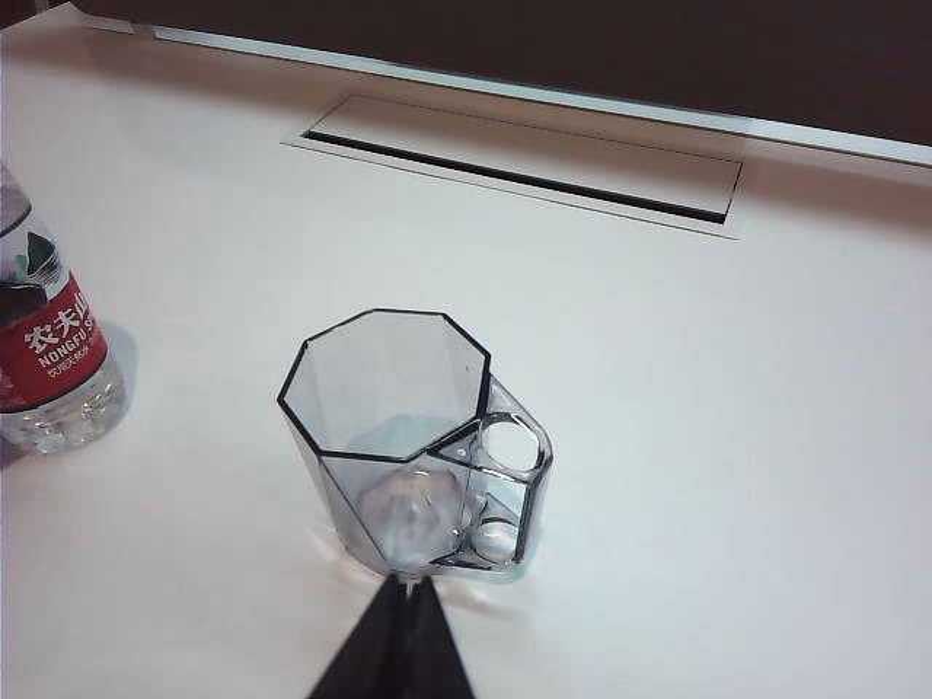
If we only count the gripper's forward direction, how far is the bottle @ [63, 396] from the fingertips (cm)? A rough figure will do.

Roughly 21 cm

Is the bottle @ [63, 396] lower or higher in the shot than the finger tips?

Higher

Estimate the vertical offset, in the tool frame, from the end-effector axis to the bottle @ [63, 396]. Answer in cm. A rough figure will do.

Down 12 cm

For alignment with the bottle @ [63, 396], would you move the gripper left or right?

Left

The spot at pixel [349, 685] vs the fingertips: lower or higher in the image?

Lower

